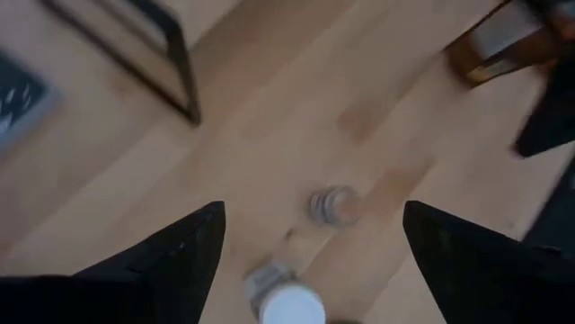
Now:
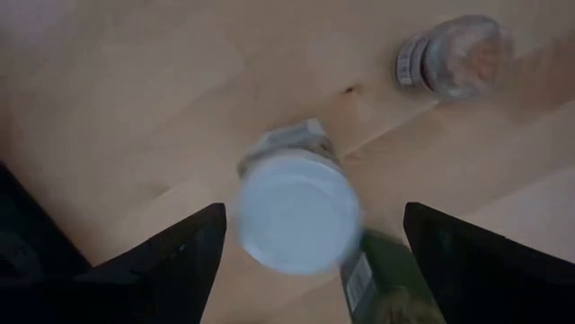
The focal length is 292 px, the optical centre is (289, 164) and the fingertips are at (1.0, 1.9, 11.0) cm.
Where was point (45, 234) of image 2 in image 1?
out of view
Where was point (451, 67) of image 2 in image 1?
[336, 213]
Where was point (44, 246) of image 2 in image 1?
out of view
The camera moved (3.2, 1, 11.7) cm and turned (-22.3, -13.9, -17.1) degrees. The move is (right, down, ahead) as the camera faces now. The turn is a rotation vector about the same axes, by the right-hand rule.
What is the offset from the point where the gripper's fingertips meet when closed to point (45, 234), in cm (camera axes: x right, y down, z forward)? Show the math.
In image 1: out of view, so can't triangulate
Estimated depth ~ 21.7 cm
Right of the camera ~ -18.4 cm
Down from the camera ~ 5.2 cm
Offset = (right, down, depth) - fingertips = (-18.4, 5.2, 21.7) - (1.0, 1.9, 11.0) = (-19.4, 3.3, 10.7) cm
Between the fingers? no
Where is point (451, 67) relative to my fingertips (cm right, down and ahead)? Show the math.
In image 1: (336, 213)
Lens distortion: small
Without the rotation = (336, 213) rotated by (22.3, 13.9, 17.1) degrees = (413, 122)
Shift in y = 122 - 67 = 55 px
Pixels from centre = 122 - 164 = -42 px
Depth = (focal length * move down - pixels from centre * move ahead) / shift = (292 * 1 - (-42) * 11.7) / 55 = (292 - (-491.4)) / 55 = 783.4 / 55 = 14.2 cm
Right of the camera = (x - centre x) * depth / focal length = (451 - 289) * 14.2 / 292 = 7.9 cm
Down from the camera = (y - centre y) * depth / focal length = (67 - 164) * 14.2 / 292 = -4.7 cm
Offset = (right, down, depth) - fingertips = (7.9, -4.7, 14.2) - (1.0, 1.9, 11.0) = (6.9, -6.6, 3.2) cm
Between the fingers? no
